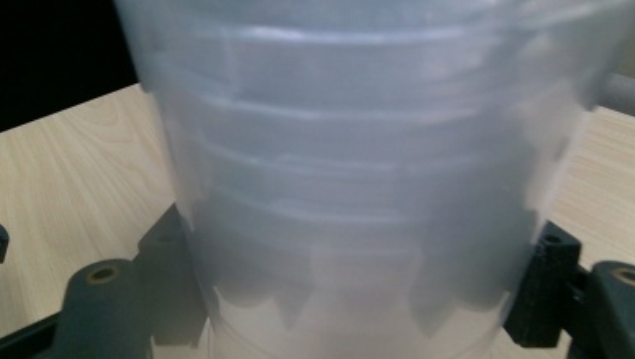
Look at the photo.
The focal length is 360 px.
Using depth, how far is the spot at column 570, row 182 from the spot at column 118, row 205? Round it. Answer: Roughly 33 cm.
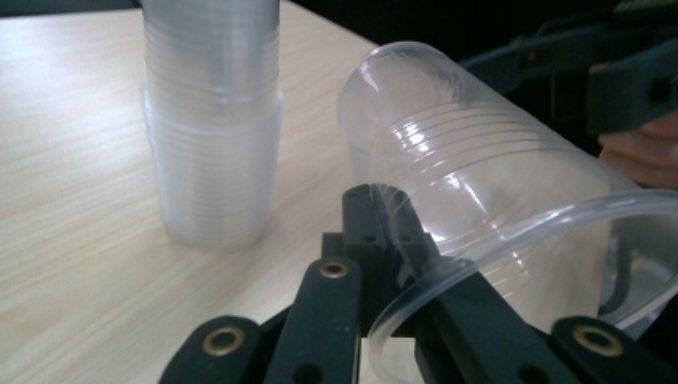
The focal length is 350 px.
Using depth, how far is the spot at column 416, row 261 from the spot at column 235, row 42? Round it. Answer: Roughly 12 cm.
